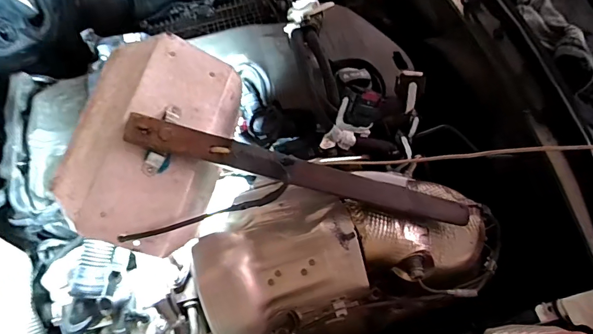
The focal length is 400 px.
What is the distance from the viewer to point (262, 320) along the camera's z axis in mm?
471

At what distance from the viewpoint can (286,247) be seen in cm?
47.1

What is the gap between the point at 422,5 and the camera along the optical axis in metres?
0.918

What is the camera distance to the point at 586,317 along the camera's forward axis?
521 mm

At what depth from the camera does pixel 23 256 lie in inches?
19.54

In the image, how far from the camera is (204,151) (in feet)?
1.388

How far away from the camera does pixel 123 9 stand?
85.1 centimetres

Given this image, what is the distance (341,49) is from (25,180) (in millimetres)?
493

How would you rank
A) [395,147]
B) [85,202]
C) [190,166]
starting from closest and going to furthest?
[85,202] < [190,166] < [395,147]

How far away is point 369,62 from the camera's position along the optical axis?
0.612 meters

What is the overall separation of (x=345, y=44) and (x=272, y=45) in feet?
0.406

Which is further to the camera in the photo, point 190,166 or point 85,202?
point 190,166

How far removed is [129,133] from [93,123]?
5.5 cm

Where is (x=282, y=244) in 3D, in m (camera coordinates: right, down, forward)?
(-0.016, 0.092, 0.471)

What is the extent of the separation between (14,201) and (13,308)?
5.34 inches

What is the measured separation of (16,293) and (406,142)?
0.538 metres

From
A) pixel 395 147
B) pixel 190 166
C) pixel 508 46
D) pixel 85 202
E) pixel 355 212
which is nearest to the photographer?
pixel 85 202

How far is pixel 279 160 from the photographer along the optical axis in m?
0.449

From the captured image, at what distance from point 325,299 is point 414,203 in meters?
0.163

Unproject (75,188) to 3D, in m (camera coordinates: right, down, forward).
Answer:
(-0.221, 0.021, 0.396)

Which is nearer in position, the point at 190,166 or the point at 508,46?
the point at 190,166

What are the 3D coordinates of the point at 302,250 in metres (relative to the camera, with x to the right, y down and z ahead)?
(0.007, 0.098, 0.473)

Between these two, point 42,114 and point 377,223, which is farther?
point 42,114
